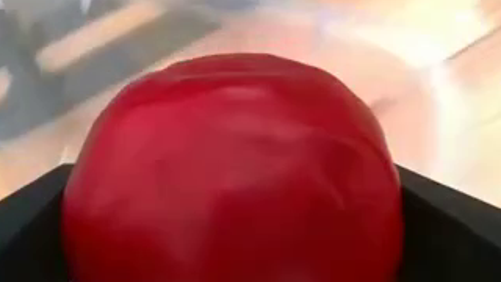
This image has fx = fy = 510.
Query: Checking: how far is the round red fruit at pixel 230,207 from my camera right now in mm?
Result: ~75 millimeters
